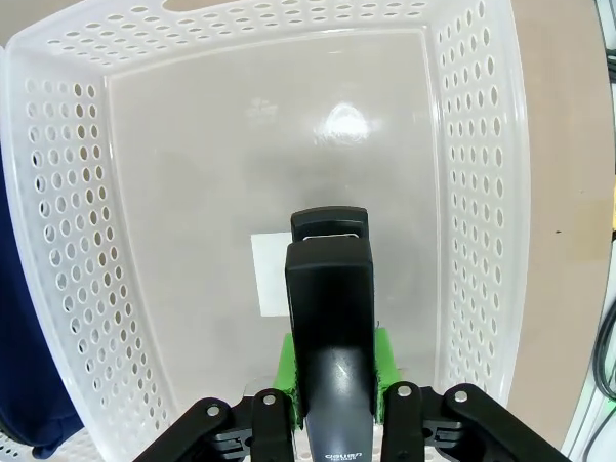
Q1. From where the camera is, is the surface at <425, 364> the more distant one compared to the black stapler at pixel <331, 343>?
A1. yes

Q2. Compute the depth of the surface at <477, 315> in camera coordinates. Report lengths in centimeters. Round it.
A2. 17 centimeters

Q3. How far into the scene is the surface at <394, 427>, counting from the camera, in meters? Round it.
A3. 0.09 meters

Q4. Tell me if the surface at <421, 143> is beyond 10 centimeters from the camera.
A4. yes

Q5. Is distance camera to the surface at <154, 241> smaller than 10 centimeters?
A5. no

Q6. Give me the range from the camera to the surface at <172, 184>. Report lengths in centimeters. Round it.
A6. 21 centimeters

